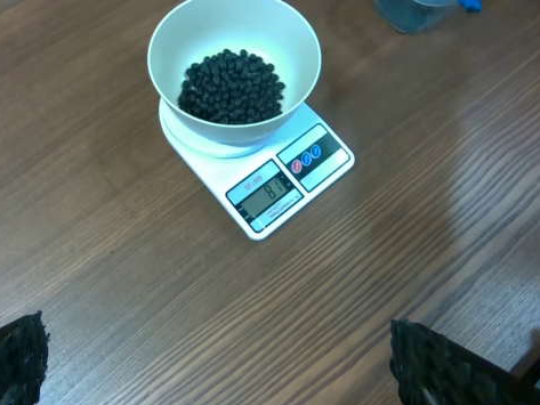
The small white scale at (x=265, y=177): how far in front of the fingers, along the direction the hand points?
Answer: Close to 30.0 centimeters.
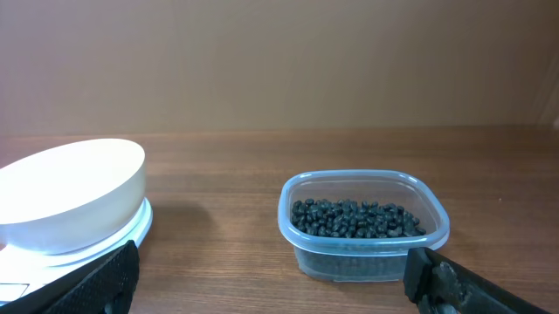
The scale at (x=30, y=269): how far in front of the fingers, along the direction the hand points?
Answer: Close to 14.5 centimeters.
